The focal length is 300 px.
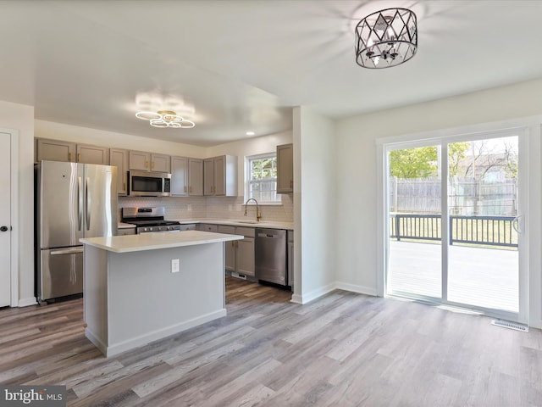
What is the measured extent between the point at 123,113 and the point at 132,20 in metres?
2.30

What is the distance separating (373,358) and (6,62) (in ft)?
12.9

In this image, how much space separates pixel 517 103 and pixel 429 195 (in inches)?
49.0

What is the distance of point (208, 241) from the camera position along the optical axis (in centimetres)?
284

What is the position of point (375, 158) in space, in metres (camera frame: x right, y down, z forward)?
(1.39, -0.60, 4.04)

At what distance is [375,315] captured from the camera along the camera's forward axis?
3.33m

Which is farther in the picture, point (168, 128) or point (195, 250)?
point (168, 128)

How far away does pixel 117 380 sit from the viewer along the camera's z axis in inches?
83.7

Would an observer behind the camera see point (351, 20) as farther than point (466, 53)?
No

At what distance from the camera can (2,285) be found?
11.7 ft

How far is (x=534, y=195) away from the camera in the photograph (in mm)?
2986

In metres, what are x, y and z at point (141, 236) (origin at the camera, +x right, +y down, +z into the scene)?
(-1.32, 0.33, 3.10)

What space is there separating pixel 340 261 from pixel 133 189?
354 centimetres

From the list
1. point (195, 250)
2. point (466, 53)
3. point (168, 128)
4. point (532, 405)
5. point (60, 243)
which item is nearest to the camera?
point (532, 405)

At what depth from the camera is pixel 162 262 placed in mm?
2826

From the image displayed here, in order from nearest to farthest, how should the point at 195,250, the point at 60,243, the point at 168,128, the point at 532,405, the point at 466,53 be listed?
the point at 532,405
the point at 466,53
the point at 195,250
the point at 60,243
the point at 168,128

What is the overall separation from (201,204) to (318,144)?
334 centimetres

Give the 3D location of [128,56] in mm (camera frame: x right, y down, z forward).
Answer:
(-1175, -1210, 2498)

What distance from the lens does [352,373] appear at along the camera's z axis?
2.23 meters

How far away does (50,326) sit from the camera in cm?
308

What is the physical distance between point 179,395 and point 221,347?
2.21 feet

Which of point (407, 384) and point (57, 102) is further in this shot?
point (57, 102)

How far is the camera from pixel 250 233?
4754 mm
